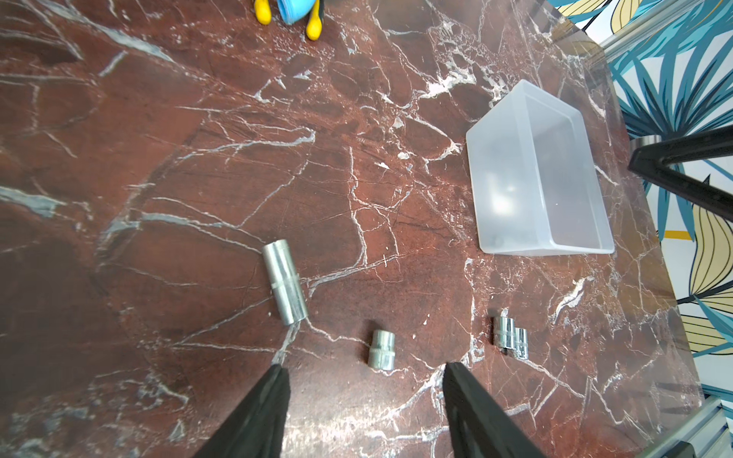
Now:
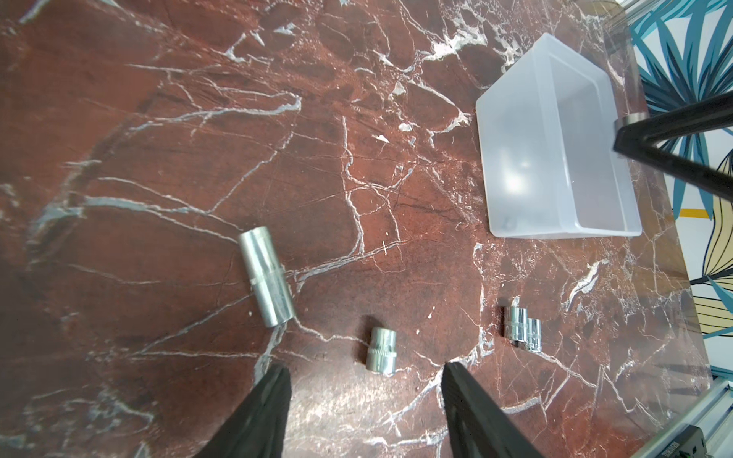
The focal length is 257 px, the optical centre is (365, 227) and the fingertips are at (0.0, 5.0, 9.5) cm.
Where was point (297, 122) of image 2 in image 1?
[311, 152]
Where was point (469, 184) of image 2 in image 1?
[460, 206]
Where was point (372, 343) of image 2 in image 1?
[374, 343]
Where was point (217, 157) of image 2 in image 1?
[245, 181]
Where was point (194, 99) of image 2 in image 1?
[229, 133]
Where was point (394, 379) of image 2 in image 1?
[392, 378]
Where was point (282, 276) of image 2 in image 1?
[297, 282]
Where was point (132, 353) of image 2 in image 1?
[173, 343]
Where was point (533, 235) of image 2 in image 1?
[518, 251]
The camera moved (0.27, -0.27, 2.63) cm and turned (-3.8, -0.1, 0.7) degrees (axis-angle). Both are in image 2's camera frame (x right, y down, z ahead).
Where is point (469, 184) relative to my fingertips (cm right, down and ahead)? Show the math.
Same point in image 1: (460, 206)
Lens distortion: small
Corrected for the turn = (460, 206) rotated by (3.8, 0.1, -0.7) degrees = (461, 188)
Parallax in x = 461 - 469 = -8 px, too small to triangulate
Estimated depth ≈ 23.7 cm
Right of the camera ≈ 9.6 cm
Down from the camera ≈ -3.7 cm
Offset = (right, down, depth) - fingertips = (9.6, -3.7, 23.7) - (0.0, 5.0, 9.5) = (9.6, -8.7, 14.2) cm
If I closed now, would that point be between the fingertips? no
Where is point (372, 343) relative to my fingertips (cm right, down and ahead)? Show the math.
Same point in image 1: (374, 343)
Lens distortion: small
Corrected for the turn = (374, 343) rotated by (3.8, 0.1, -0.7) degrees = (375, 323)
Parallax in y = 323 - 343 = -20 px
Pixels from centre = 323 - 227 = 96 px
Depth = (focal length * move down - pixels from centre * move ahead) / parallax = (257 * (-0.27) - 96 * 2.63) / (-20) = (-69.39 - 252.48) / (-20) = -321.87 / (-20) = 16.1 cm
Right of the camera ≈ 0.5 cm
Down from the camera ≈ 6.8 cm
Offset = (right, down, depth) - fingertips = (0.5, 6.8, 16.1) - (0.0, 5.0, 9.5) = (0.5, 1.8, 6.6) cm
If I closed now, would that point be between the fingertips? no
